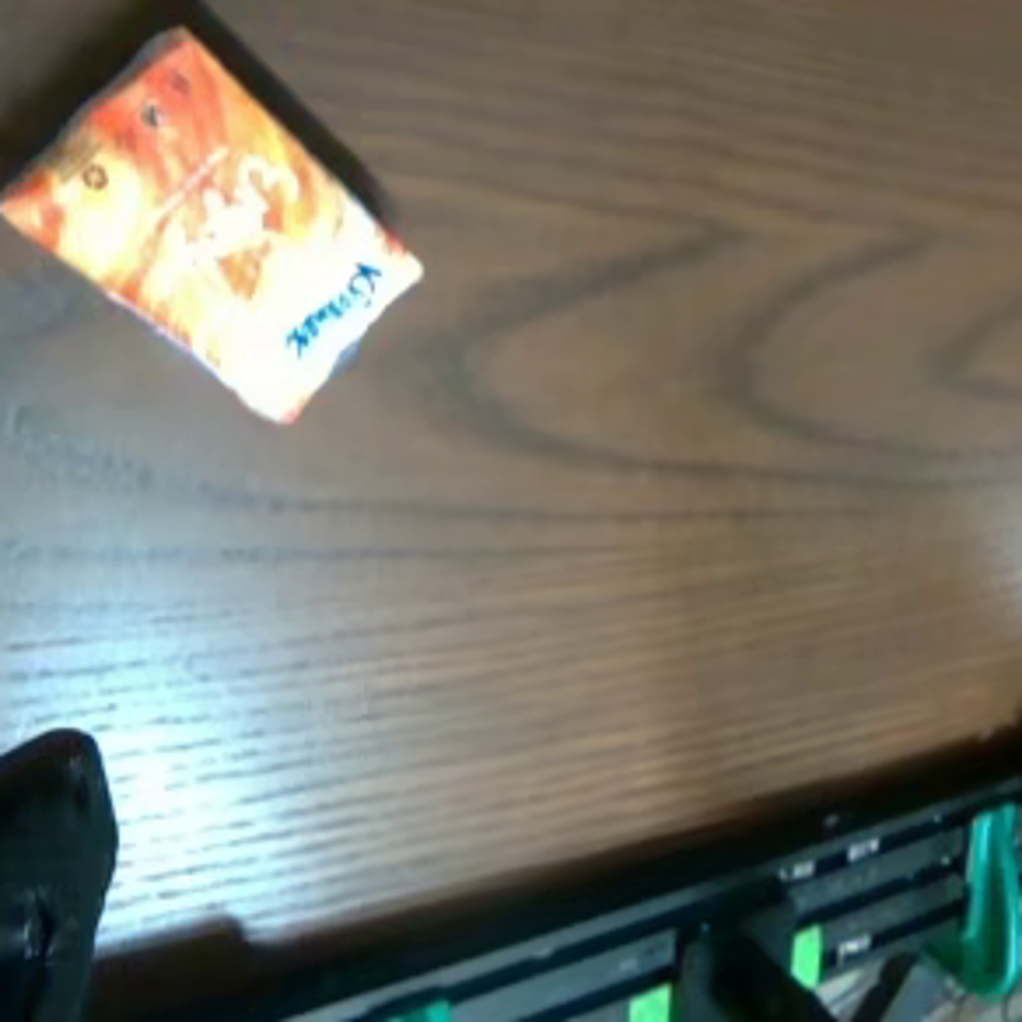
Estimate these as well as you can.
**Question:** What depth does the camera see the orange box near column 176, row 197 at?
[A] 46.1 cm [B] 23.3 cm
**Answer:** B

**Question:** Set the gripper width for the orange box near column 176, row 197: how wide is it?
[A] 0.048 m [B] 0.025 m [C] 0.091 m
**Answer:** A

